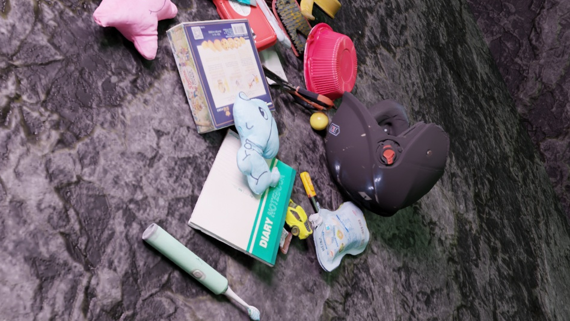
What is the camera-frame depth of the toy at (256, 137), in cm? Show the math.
Edges: (252, 98), (260, 195)
Real span across the line of sight ≈ 16.3 cm
Span in the image = √((260 − 252)² + (195 − 98)²) = 97 px
Focal length ≈ 550 px
Distance = focal length × real span ÷ span in the image = 550 × 16.3 ÷ 97 = 92.4 cm
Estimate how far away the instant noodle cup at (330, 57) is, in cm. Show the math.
Edges: (330, 26), (330, 99)
Real span across the line of sight ≈ 16.3 cm
Span in the image = 99 − 26 = 73 px
Distance = focal length × real span ÷ span in the image = 550 × 16.3 ÷ 73 = 122.8 cm
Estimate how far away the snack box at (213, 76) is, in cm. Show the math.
Edges: (194, 21), (228, 127)
Real span across the line of sight ≈ 19.5 cm
Span in the image = √((228 − 194)² + (127 − 21)²) = 111 px
Distance = focal length × real span ÷ span in the image = 550 × 19.5 ÷ 111 = 96.6 cm
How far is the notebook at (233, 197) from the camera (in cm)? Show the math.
Edges: (275, 158), (233, 248)
Real span across the line of sight ≈ 16.3 cm
Span in the image = √((275 − 233)² + (248 − 158)²) = 99 px
Distance = focal length × real span ÷ span in the image = 550 × 16.3 ÷ 99 = 90.6 cm
